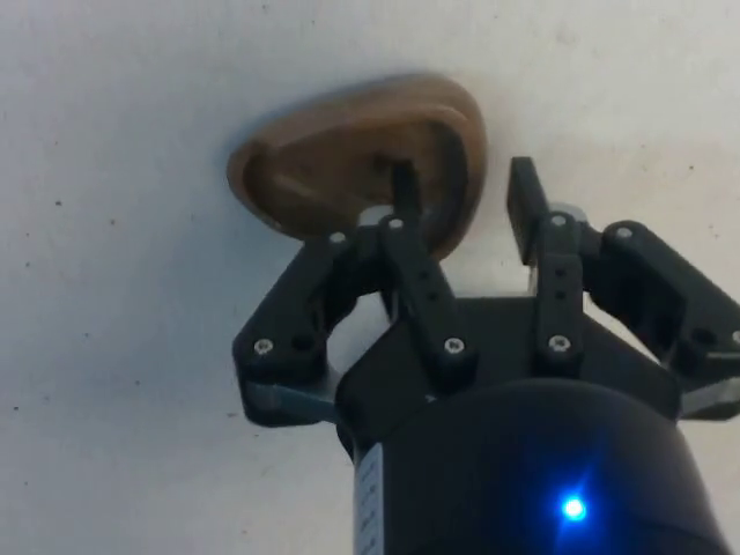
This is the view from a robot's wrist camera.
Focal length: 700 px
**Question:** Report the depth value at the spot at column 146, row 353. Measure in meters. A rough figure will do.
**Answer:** Roughly 0.34 meters from the viewpoint.

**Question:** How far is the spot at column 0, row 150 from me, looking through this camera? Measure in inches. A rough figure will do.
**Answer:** Depth: 11 inches.

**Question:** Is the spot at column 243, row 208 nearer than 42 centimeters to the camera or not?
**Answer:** yes

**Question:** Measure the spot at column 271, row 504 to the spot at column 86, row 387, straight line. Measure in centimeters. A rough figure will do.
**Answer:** ~14 centimeters

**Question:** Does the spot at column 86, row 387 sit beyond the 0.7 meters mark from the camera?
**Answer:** no

